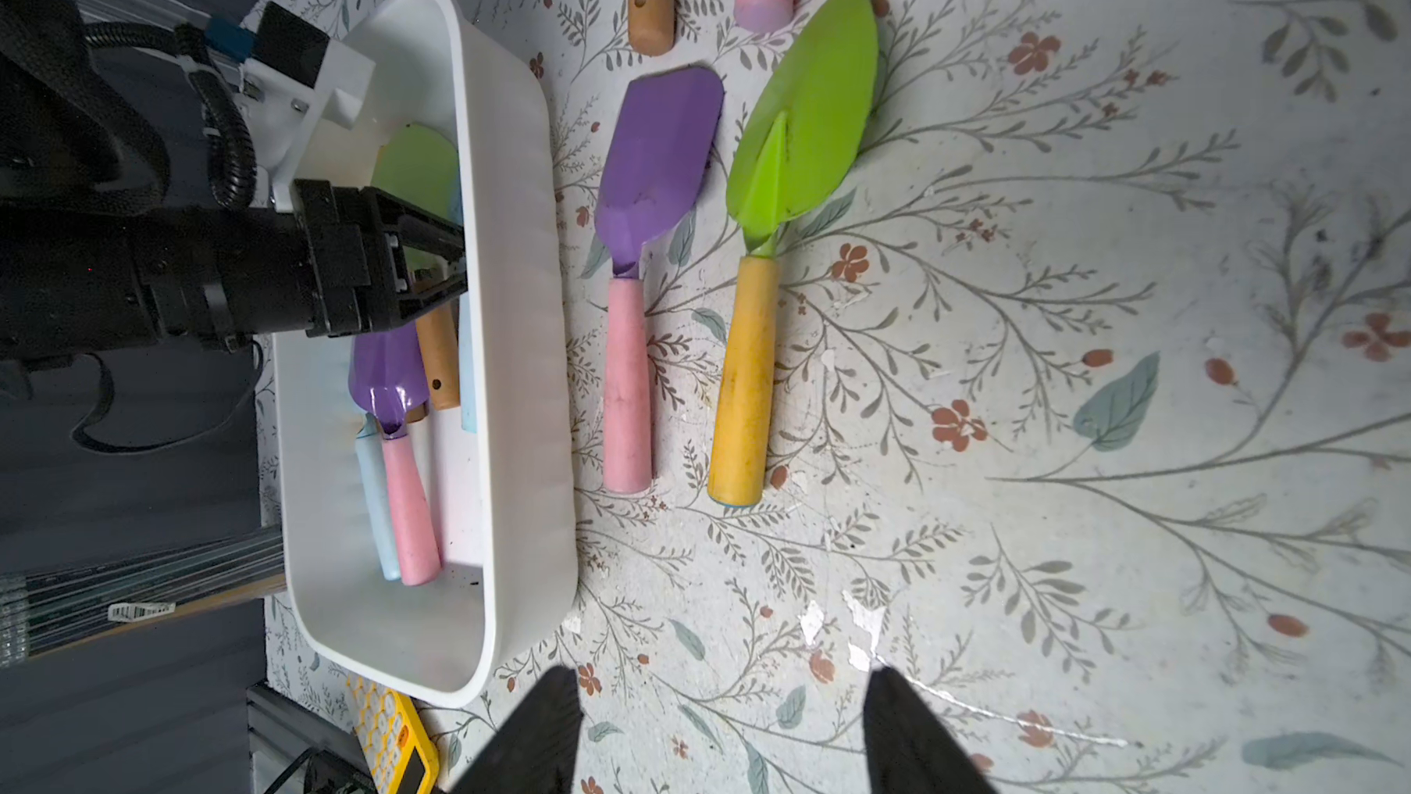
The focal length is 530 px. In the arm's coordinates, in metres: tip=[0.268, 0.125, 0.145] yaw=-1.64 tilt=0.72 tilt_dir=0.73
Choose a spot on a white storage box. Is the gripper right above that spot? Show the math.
White storage box: at (521, 345)
Going straight down, the gripper lands at: (912, 539)
Error right in the picture ≈ -0.183 m
Error up in the picture ≈ 0.078 m
Picture right, in the arm's axes = (cos(yaw), sin(yaw)) = (cos(-1.64), sin(-1.64)) = (-0.069, -0.998)
Picture up, in the arm's axes = (-sin(yaw), cos(yaw)) = (0.998, -0.069)
Move = error right × picture right + error up × picture up = -0.183 × (-0.069, -0.998) + 0.078 × (0.998, -0.069) = (0.090, 0.177) m
Target = tip + move = (0.268, 0.125) + (0.090, 0.177) = (0.358, 0.302) m
Length of the move = √(0.090² + 0.177²) = 0.199 m
Lined up (within 0.02 m)? 0.199 ≥ 0.02, so no
